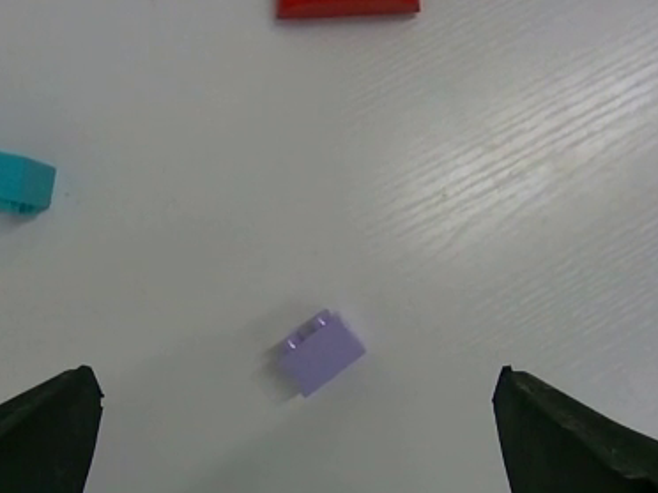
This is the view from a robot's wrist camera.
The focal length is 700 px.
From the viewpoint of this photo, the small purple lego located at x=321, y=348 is 0.28 metres away.
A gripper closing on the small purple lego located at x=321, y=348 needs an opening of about 0.03 metres.
